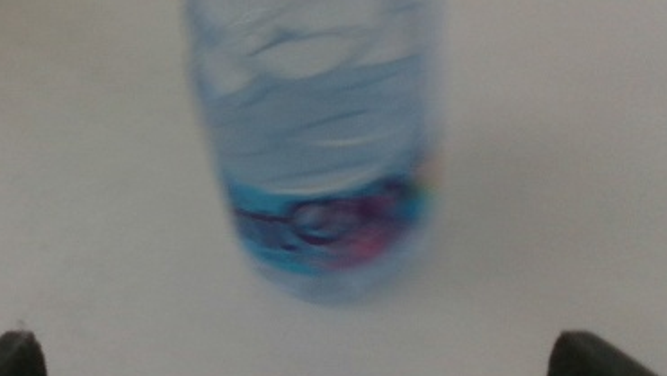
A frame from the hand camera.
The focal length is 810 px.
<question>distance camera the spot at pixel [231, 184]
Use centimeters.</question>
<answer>~21.0 centimeters</answer>
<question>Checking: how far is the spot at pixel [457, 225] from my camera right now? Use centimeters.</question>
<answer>~27.8 centimeters</answer>
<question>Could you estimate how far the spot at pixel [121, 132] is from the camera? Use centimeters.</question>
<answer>~31.8 centimeters</answer>
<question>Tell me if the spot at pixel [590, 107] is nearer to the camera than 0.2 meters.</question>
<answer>Nope</answer>
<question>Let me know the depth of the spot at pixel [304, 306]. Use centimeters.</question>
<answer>~26.0 centimeters</answer>
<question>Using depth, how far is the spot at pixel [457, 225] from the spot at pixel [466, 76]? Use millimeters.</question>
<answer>~74 millimeters</answer>
